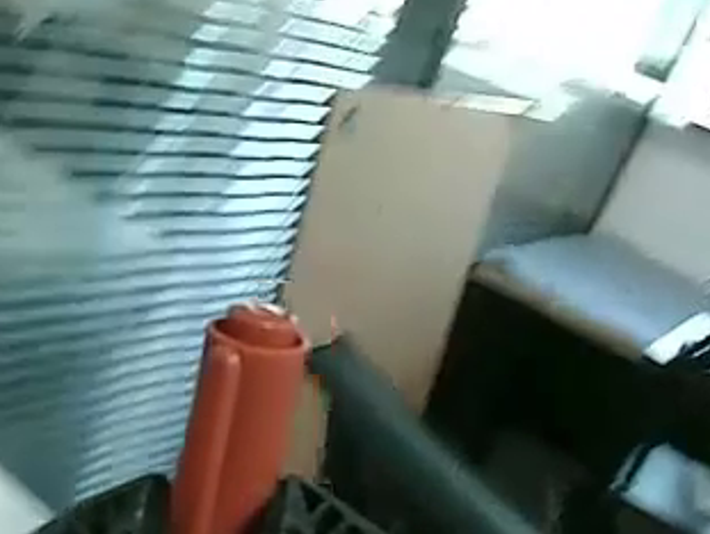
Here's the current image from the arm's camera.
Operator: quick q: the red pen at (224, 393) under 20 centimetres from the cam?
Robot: Yes
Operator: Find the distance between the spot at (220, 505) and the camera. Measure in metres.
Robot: 0.130 metres
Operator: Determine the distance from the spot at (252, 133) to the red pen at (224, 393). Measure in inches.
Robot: 43.4 inches
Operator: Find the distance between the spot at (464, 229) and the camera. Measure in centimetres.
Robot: 144.3 centimetres
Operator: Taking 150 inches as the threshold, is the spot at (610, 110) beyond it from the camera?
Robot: No
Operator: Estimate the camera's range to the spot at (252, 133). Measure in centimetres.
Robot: 121.2 centimetres
